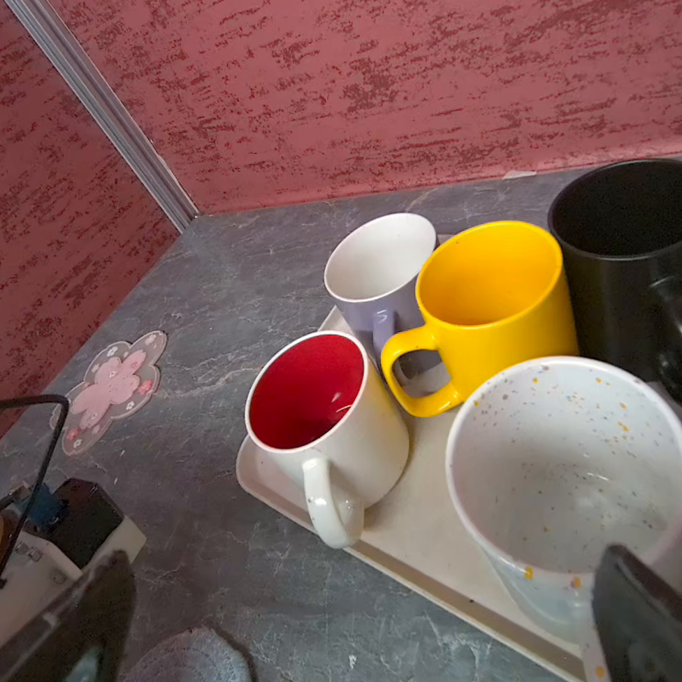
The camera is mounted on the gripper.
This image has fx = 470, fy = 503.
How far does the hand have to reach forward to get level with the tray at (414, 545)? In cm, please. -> 12.9 centimeters
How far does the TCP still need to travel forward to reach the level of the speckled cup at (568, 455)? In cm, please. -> 13.0 centimeters
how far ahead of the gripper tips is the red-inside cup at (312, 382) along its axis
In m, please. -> 0.211 meters
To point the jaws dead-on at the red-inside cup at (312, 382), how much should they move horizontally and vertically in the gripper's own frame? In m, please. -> 0.028 meters left and 0.102 meters down
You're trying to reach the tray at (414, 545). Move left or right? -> right
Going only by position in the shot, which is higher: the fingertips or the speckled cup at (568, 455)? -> the speckled cup at (568, 455)
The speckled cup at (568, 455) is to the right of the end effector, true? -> yes
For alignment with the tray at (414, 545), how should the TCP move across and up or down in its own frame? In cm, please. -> 3.6 centimeters right and 15.5 centimeters down
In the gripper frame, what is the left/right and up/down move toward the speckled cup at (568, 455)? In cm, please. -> 11.5 centimeters right and 9.1 centimeters down
